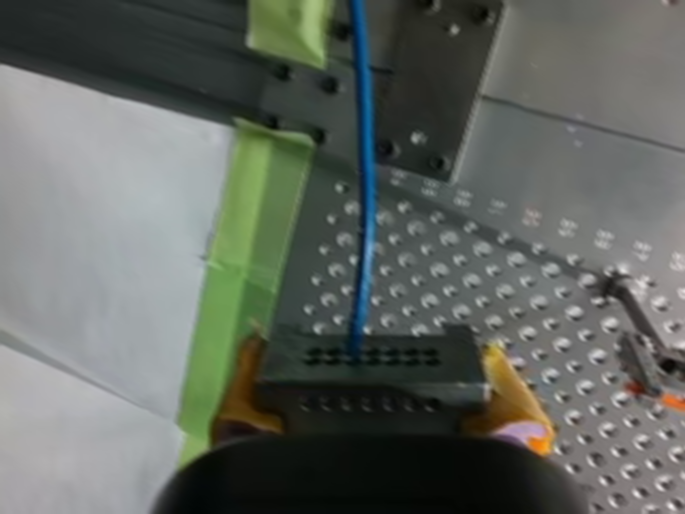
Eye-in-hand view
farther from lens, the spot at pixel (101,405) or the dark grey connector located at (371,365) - the spot at pixel (101,405)
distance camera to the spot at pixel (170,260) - 43 cm
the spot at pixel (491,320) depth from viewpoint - 38 cm
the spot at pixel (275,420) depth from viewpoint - 12 cm
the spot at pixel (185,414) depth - 45 cm
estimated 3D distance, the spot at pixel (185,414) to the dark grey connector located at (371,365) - 36 cm
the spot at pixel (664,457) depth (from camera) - 36 cm
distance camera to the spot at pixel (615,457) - 37 cm
